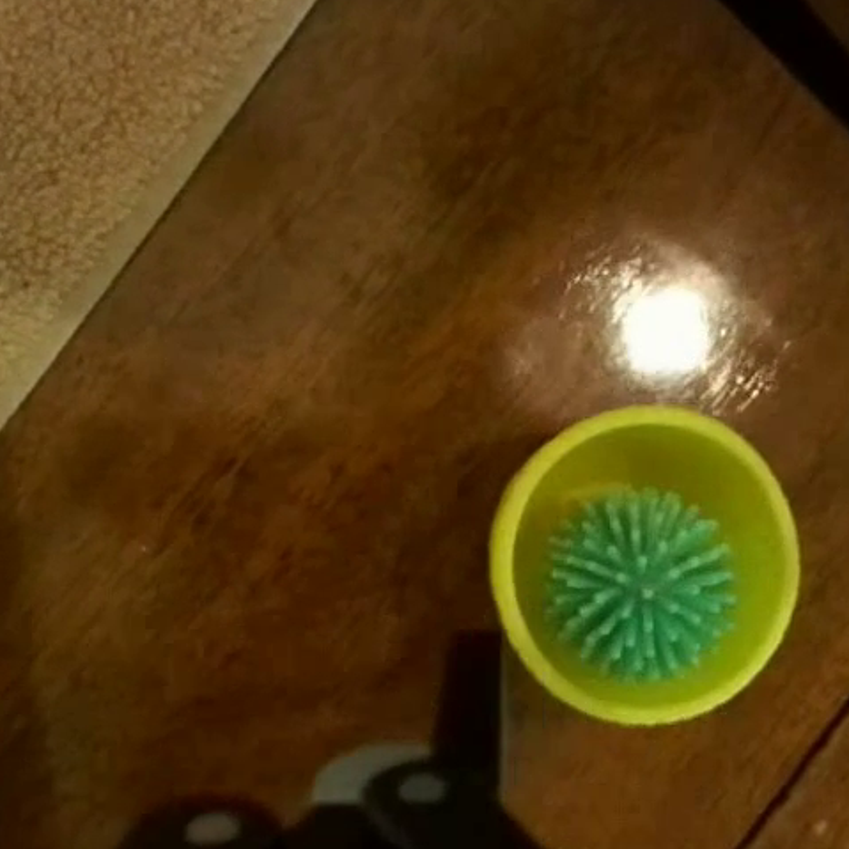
What does the yellow bowl seen at (651,447) measure across in cm? -> 6.0 centimeters
What does the green spiky ball seen at (644,580) measure across in cm? -> 3.6 centimeters
Find the distance between the yellow bowl seen at (651,447) and the camera. In cm, please. -> 25.2 centimeters
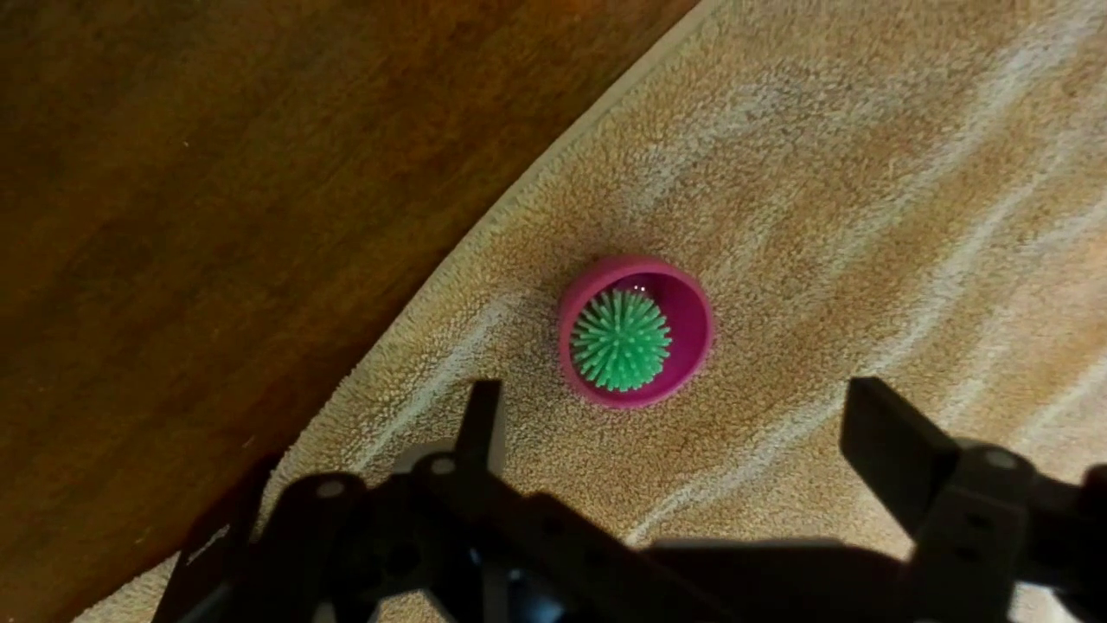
Find the distance between the green spiky ball seen at (620,343) and the camera. In cm, please. -> 22.7 centimeters
